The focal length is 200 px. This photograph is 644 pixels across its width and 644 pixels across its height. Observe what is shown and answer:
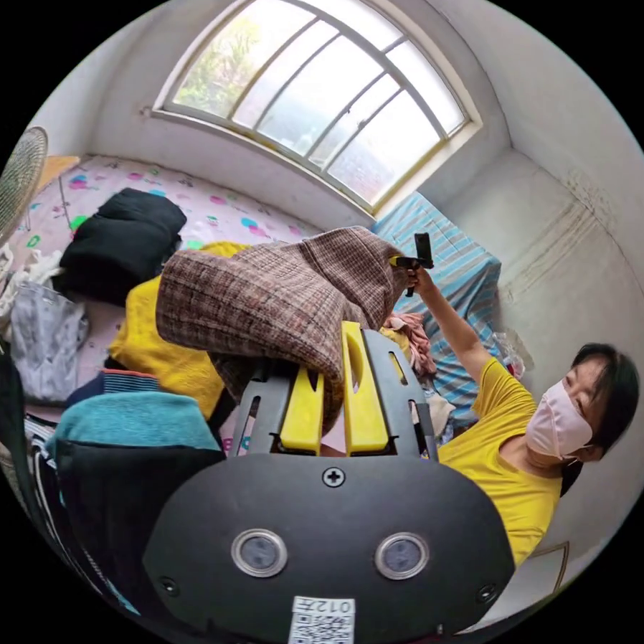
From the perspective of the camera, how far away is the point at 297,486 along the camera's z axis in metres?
0.043

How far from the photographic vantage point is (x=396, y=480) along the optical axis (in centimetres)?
4.2

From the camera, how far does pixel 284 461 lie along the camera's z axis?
49 millimetres

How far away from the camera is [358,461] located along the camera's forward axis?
0.048 metres

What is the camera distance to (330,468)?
0.155 feet
